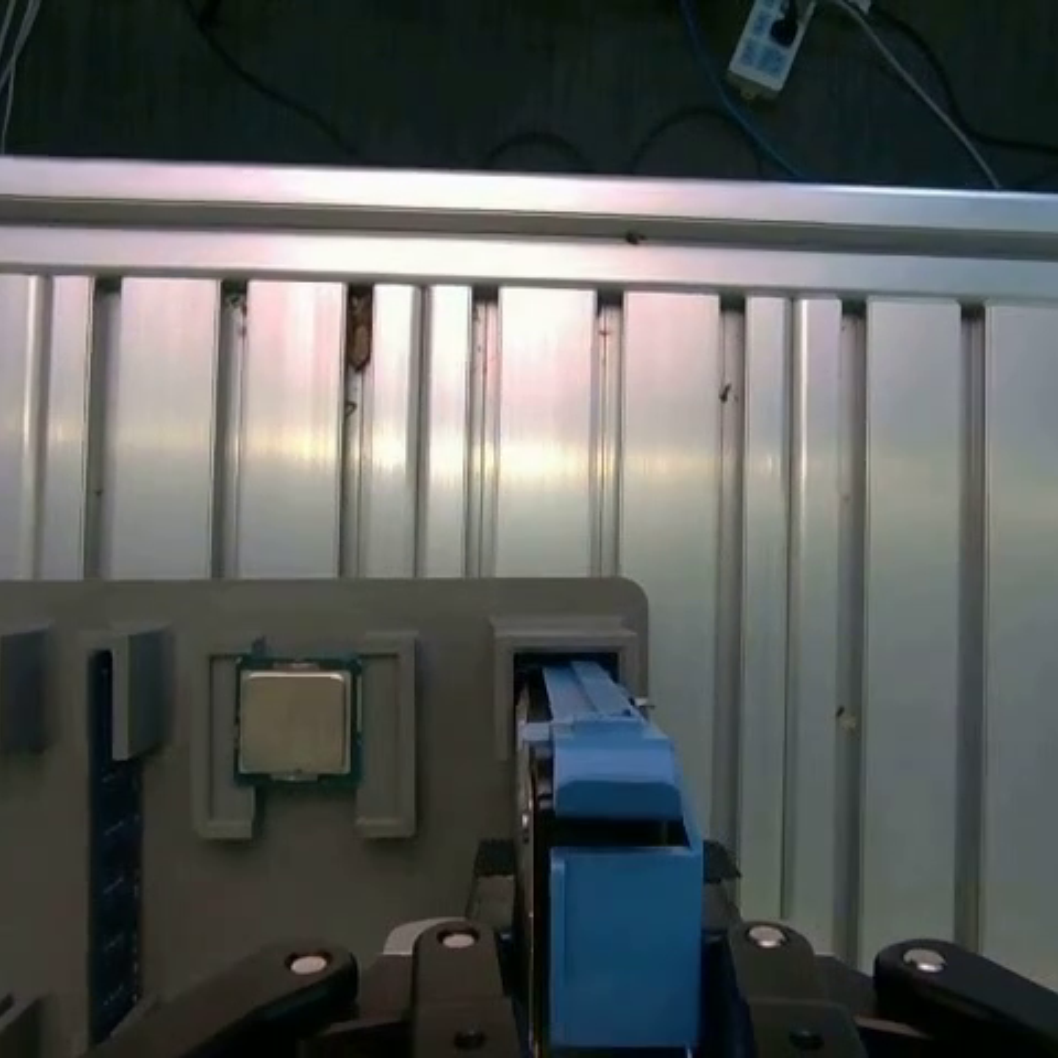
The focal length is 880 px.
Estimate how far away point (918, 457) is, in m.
0.284
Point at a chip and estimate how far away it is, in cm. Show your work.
Position in the image: (294, 721)
Endpoints: (296, 664), (296, 779)
Apparent span = 779 - 664 = 115 px
True span ≈ 3.3 cm
Depth = focal length · true span / apparent span = 880 · 3.3 / 115 = 25.3 cm
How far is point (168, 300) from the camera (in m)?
0.276
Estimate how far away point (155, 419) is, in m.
0.275
